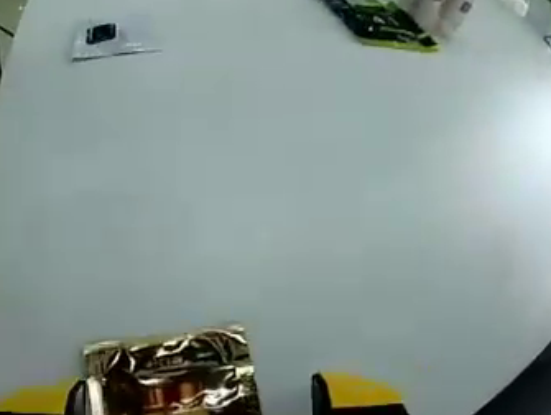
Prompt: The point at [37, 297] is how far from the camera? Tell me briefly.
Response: Depth: 0.102 meters.

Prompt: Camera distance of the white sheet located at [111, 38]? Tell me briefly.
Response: Roughly 0.194 meters.

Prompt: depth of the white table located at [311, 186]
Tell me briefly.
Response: About 0.163 meters from the camera.

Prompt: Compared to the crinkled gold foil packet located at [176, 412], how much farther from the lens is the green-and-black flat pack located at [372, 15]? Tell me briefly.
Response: Around 0.208 meters deeper.

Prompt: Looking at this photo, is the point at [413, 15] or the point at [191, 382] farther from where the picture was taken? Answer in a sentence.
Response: It's the point at [413, 15].

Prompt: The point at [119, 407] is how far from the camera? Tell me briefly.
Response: 0.092 meters, roughly.

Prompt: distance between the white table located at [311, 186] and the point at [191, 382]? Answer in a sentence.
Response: That's roughly 0.100 meters.

